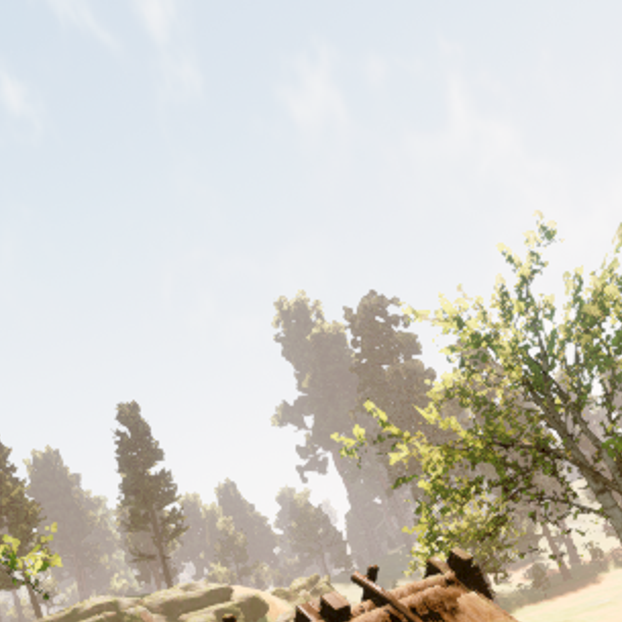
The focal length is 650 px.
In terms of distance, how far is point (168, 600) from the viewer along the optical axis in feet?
141

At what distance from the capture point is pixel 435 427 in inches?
2902

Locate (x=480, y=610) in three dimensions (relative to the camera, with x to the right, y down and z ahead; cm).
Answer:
(213, 379, 746)

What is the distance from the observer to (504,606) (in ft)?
203

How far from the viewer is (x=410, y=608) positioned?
729 cm

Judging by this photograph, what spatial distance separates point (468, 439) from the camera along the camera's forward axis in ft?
55.2

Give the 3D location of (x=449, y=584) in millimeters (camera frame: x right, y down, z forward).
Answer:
(1841, 3649, 7984)

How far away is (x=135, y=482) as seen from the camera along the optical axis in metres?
52.1

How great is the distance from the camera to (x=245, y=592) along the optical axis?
48.1 metres

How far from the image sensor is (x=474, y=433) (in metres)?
25.0

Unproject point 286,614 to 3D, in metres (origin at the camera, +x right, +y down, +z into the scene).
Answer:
(-1.89, 23.31, 46.74)

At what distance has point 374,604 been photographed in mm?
7341
